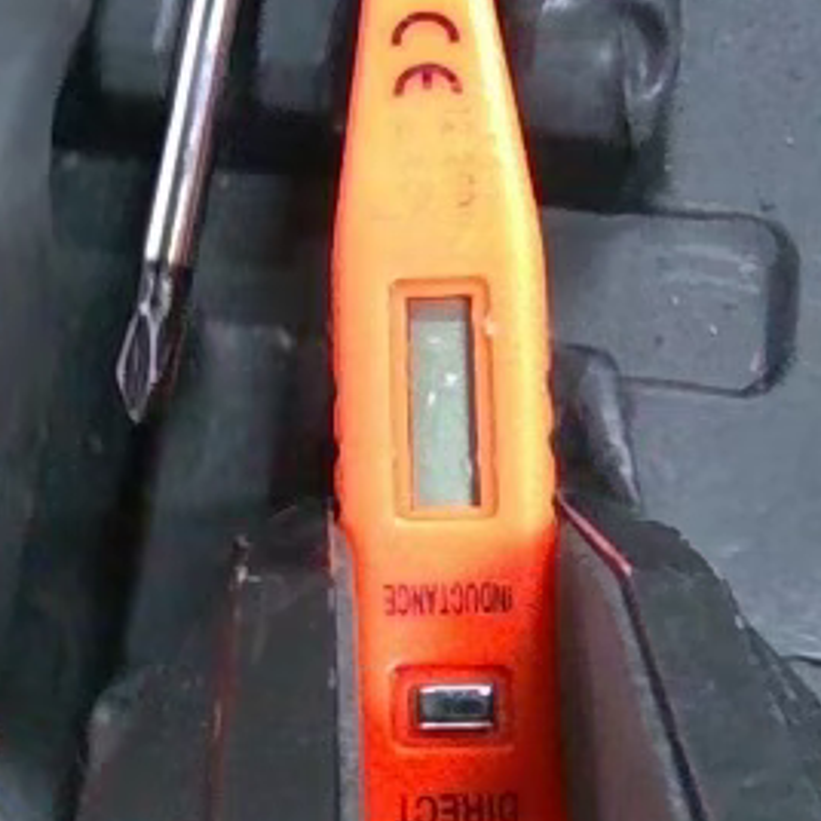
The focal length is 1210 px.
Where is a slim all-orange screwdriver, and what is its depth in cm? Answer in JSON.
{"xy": [439, 347], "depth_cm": 8.8}
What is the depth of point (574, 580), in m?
0.08
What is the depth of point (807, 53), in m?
0.12
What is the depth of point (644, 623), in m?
0.08
